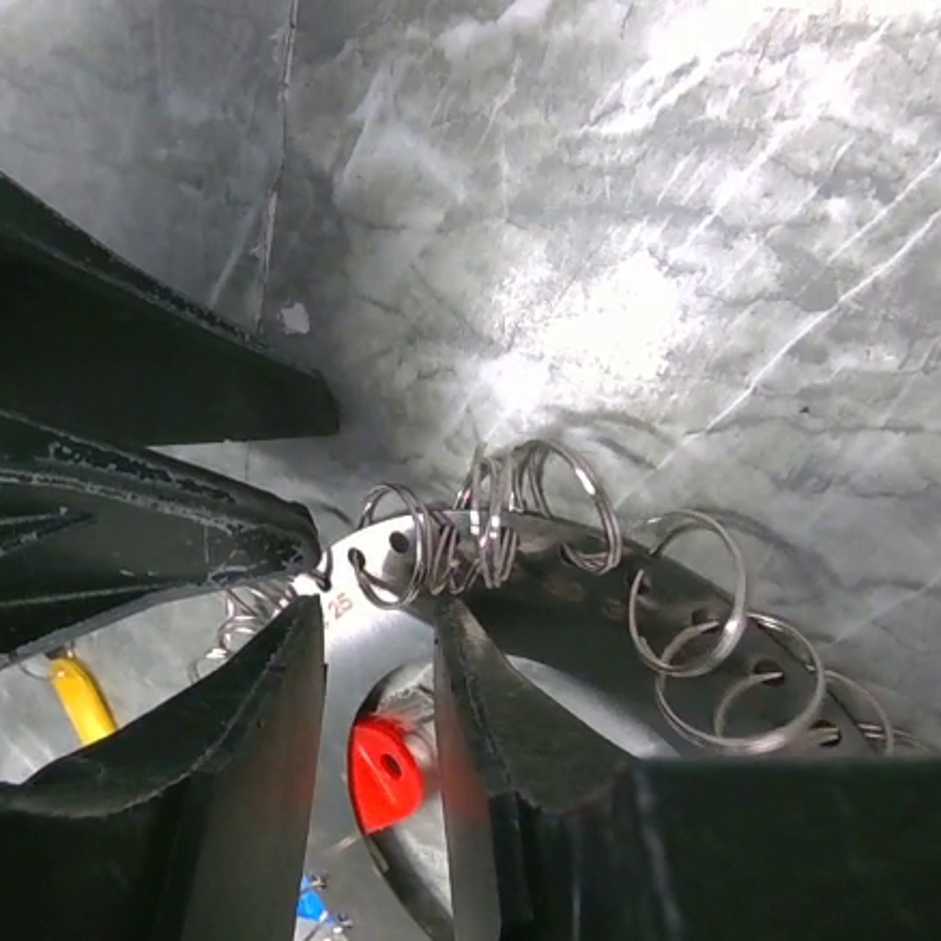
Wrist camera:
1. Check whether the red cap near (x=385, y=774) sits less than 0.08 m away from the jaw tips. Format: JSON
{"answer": true}
